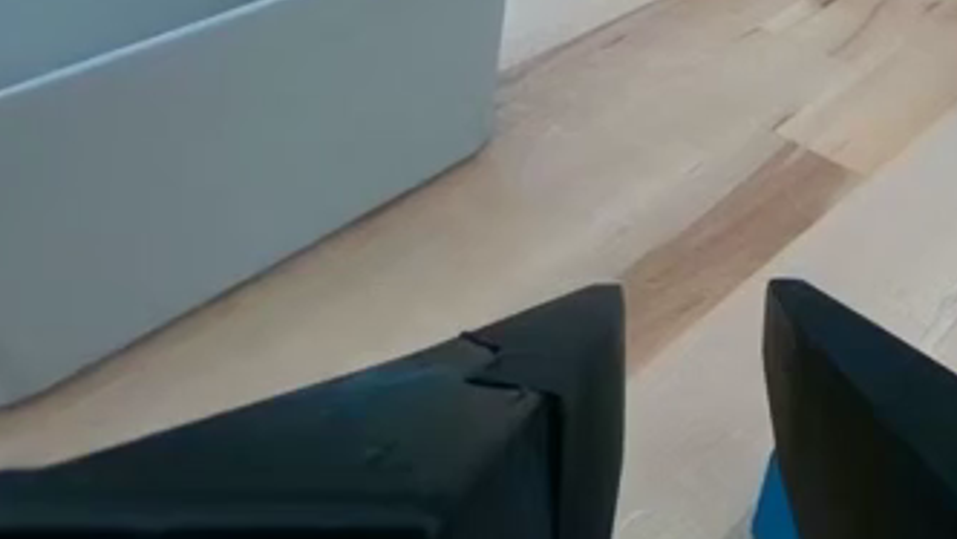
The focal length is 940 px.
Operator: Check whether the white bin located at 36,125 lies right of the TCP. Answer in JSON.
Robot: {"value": false}
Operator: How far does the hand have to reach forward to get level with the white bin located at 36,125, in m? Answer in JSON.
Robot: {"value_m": 0.077}
